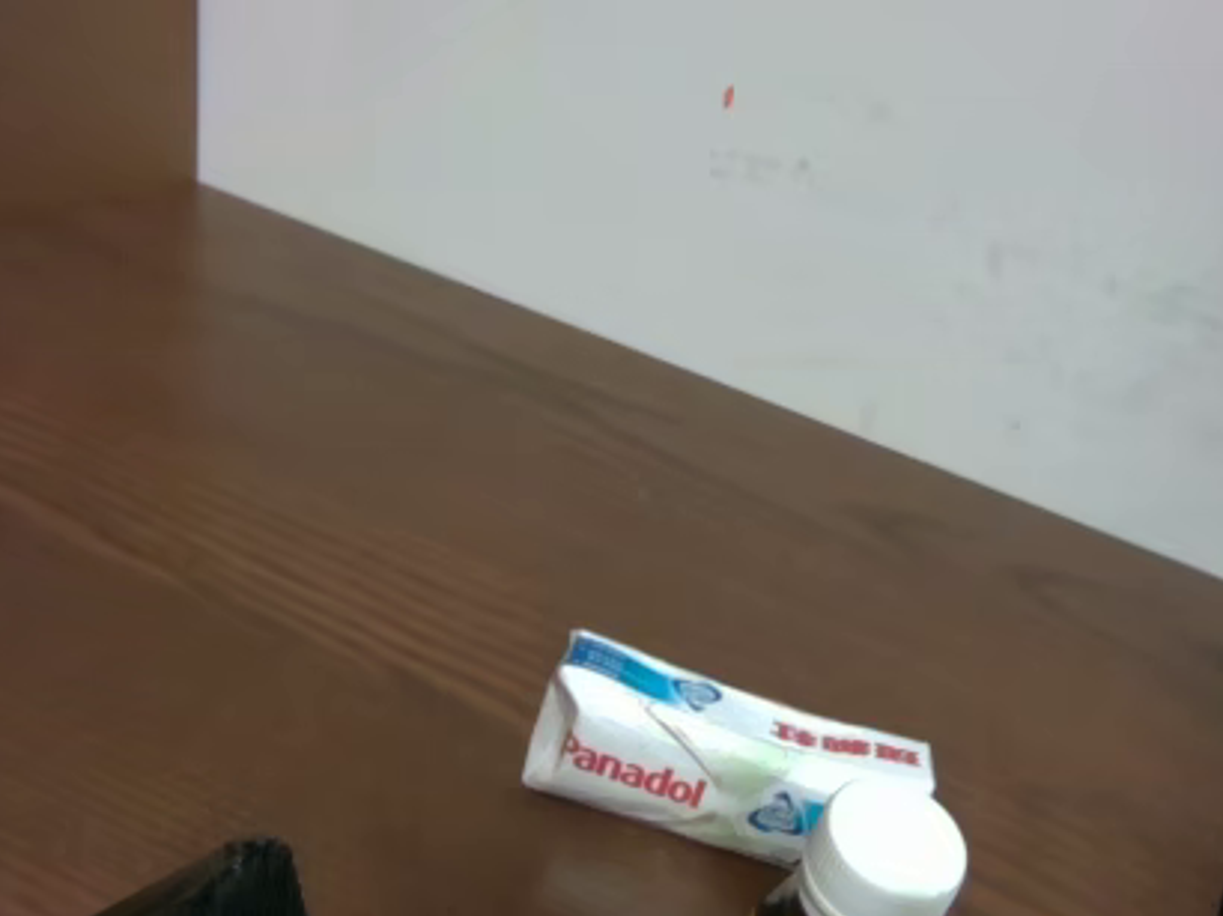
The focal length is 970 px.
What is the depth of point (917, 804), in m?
0.195
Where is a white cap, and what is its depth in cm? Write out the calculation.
Location: (884, 866)
Endpoints: (812, 834), (951, 903)
Apparent size = √((951 − 812)² + (903 − 834)²) = 155 px
True size ≈ 2.9 cm
Distance from the camera = focal length × true size / apparent size = 970 × 2.9 / 155 = 18.1 cm
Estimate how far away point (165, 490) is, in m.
0.393
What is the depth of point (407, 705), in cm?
33.3
